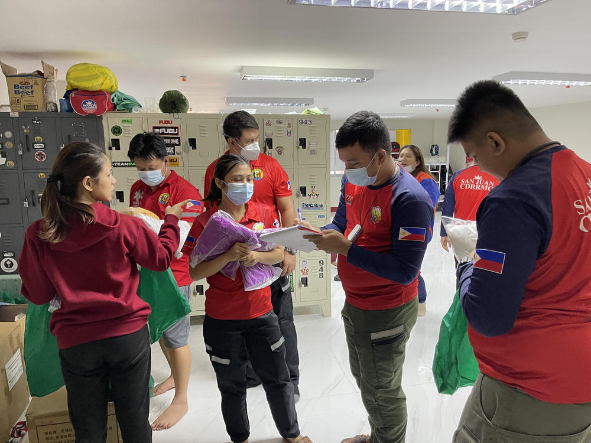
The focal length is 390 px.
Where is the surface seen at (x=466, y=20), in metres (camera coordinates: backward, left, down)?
(-3.39, -1.50, -1.76)

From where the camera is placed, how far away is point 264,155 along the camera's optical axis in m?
2.54

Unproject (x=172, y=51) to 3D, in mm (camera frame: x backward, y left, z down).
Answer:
(-4223, 1342, -1860)

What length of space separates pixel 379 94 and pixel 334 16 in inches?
178

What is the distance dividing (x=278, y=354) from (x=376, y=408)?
49 cm

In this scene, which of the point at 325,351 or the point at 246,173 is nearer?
the point at 246,173

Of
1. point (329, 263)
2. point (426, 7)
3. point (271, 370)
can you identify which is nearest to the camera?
point (271, 370)

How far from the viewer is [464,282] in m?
1.11

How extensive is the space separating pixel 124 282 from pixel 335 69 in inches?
185

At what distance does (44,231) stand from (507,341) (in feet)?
4.87

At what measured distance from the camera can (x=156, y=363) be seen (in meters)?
3.09

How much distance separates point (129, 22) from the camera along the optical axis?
3262mm

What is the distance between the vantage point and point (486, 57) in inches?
187

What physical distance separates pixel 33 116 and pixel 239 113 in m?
2.53

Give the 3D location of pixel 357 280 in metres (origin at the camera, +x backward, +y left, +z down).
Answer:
(-1.61, -0.26, 0.25)

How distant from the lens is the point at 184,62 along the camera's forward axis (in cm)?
475

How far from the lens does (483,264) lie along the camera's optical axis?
3.12 feet

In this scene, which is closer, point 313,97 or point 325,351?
point 325,351

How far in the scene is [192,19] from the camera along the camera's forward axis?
10.6 feet

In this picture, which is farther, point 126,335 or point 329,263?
point 329,263

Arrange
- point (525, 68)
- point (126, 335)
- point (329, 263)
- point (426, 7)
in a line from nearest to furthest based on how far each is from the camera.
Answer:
point (126, 335) → point (426, 7) → point (329, 263) → point (525, 68)

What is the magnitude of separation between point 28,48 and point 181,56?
1495mm

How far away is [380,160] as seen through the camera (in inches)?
60.9
